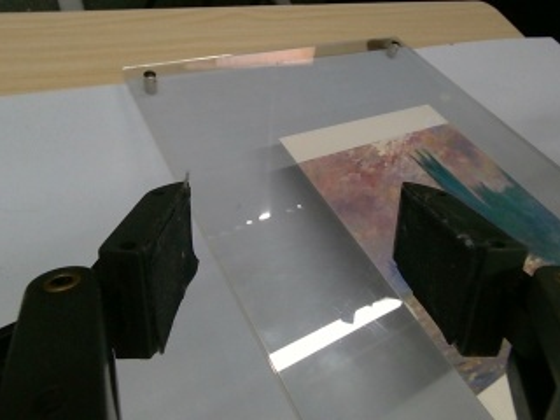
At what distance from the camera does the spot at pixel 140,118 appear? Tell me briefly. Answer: Around 9.2in.
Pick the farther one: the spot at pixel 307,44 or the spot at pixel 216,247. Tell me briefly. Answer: The spot at pixel 307,44 is the farther one.
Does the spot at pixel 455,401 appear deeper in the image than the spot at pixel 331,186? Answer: No.
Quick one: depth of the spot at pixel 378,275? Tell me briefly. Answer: Its depth is about 8.3in.
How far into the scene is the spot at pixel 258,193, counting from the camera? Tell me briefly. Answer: Its depth is about 9.1in.
